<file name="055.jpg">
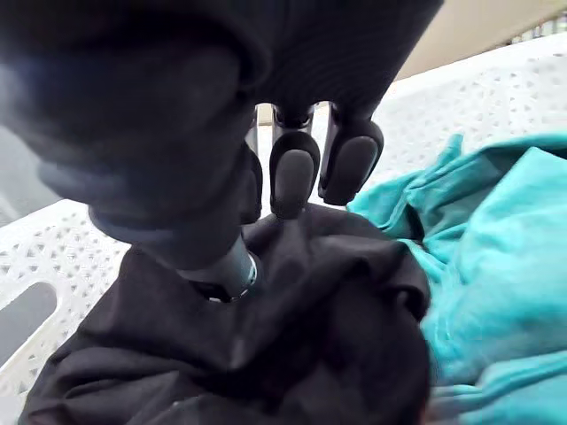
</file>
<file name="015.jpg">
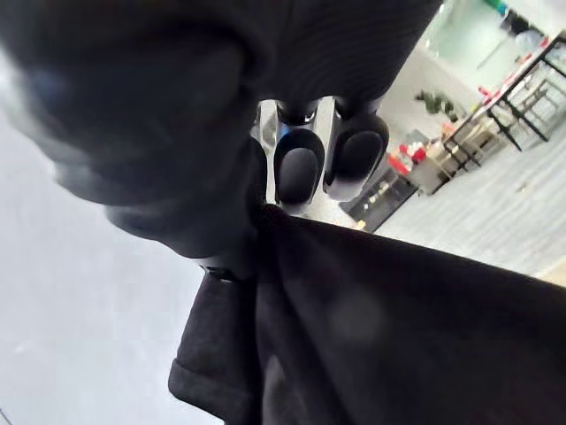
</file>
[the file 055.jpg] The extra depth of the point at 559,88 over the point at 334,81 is 79 mm.
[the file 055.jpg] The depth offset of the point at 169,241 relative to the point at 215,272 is -21 mm.
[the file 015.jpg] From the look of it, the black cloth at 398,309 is 83 mm from the camera.
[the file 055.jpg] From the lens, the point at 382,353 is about 98 mm away.
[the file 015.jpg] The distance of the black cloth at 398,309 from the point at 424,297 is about 9 mm.
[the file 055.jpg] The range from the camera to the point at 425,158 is 195 mm.
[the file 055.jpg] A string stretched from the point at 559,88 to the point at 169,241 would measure 213 mm.
